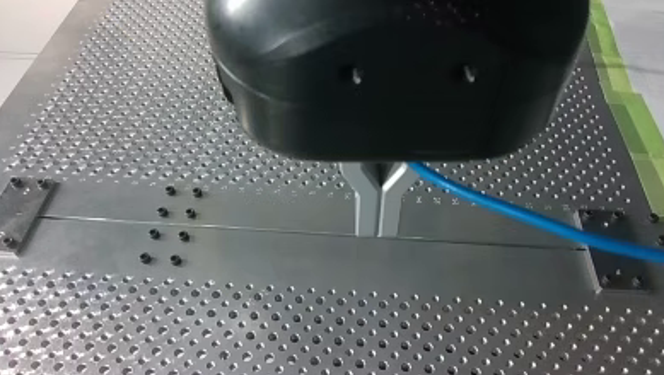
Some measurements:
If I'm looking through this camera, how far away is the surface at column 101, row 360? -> It's 451 millimeters away.
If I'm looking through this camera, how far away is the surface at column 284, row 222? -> It's 553 millimeters away.
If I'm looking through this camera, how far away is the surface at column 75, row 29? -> It's 793 millimeters away.
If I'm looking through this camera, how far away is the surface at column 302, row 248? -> It's 530 millimeters away.
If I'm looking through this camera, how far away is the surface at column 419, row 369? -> It's 446 millimeters away.
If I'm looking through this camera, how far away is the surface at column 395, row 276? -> It's 508 millimeters away.
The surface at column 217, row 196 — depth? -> It's about 575 millimeters away.
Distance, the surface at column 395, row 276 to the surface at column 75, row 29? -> About 620 millimeters, straight-line.
